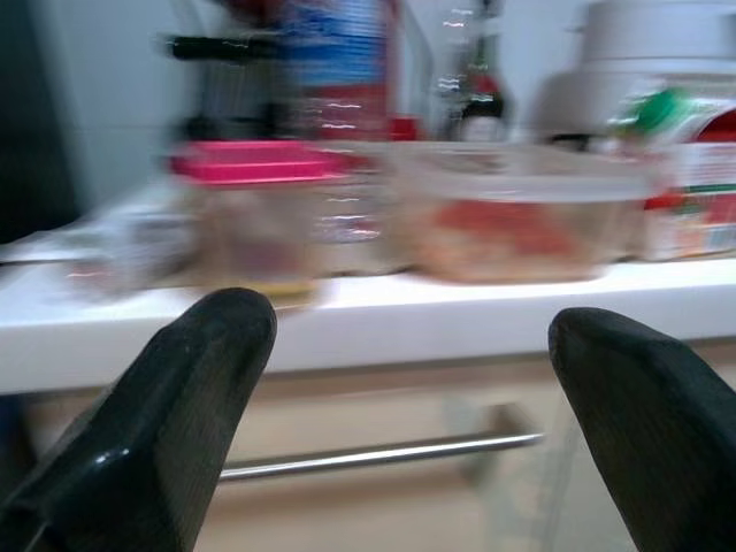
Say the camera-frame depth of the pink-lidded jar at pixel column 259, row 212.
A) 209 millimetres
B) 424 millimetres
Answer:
A
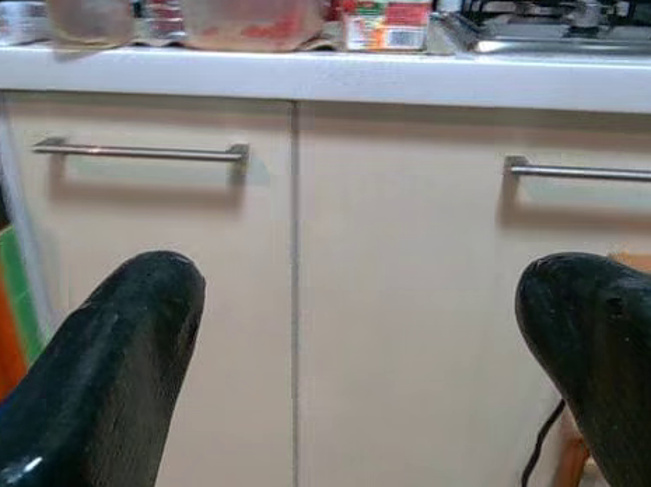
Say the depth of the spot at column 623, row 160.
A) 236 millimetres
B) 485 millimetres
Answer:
B
